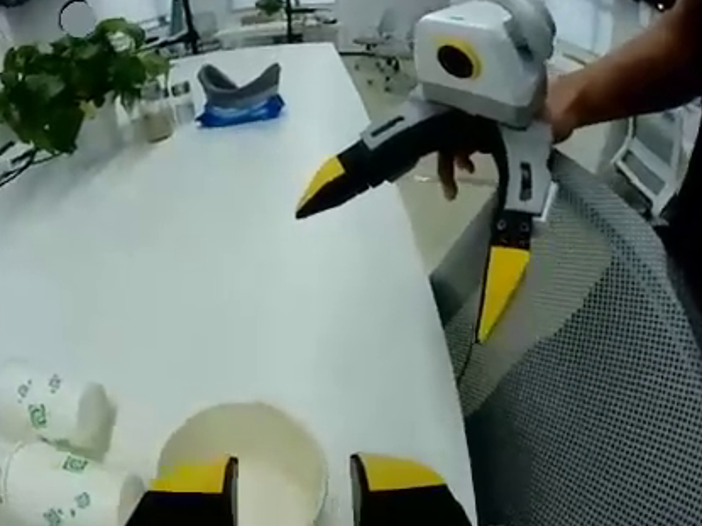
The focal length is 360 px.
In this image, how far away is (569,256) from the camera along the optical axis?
246mm

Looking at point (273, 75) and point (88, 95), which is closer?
point (88, 95)

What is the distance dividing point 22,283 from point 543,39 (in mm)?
585

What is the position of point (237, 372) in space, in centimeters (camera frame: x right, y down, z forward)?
(-8.9, 8.8, 26.6)

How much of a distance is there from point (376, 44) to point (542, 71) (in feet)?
15.410

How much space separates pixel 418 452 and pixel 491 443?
0.073 meters

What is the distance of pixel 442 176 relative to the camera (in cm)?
27.2

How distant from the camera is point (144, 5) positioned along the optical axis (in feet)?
11.444

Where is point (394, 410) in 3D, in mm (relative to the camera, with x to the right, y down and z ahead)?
(36, 108, 251)

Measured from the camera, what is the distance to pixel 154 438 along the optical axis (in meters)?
0.214

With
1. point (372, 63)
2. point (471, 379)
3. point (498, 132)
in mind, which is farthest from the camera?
point (372, 63)

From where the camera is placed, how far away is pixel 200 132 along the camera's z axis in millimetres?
644

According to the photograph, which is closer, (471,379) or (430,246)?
(471,379)

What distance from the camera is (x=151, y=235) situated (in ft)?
1.288

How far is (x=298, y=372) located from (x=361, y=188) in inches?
5.85

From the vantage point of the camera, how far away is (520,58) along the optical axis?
6.28 inches

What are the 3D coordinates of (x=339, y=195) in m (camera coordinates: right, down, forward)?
(-0.008, -0.048, 0.251)

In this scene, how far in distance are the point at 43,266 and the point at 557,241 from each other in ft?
1.907

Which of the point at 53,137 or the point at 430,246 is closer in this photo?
the point at 53,137

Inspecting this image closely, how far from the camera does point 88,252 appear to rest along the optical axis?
36.8 cm

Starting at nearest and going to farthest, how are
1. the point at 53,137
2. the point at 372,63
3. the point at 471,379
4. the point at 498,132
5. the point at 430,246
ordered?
the point at 498,132 < the point at 471,379 < the point at 53,137 < the point at 430,246 < the point at 372,63

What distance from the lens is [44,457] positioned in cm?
13.5

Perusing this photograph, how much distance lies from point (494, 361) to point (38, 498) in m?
0.353
